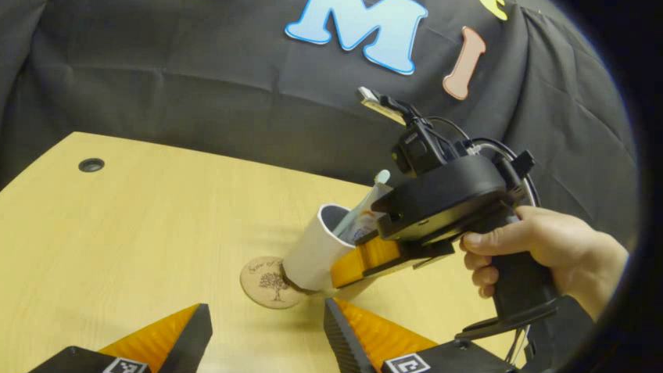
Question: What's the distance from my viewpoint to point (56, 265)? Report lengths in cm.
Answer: 15.5 centimeters, roughly.

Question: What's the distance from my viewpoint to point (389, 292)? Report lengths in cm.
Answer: 41.3 centimeters, roughly.

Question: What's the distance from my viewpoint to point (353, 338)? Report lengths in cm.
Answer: 9.8 centimeters, roughly.

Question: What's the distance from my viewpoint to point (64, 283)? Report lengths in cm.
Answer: 14.7 centimeters, roughly.

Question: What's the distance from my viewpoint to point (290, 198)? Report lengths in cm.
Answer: 54.3 centimeters, roughly.

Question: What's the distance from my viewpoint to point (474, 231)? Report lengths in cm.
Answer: 20.1 centimeters, roughly.

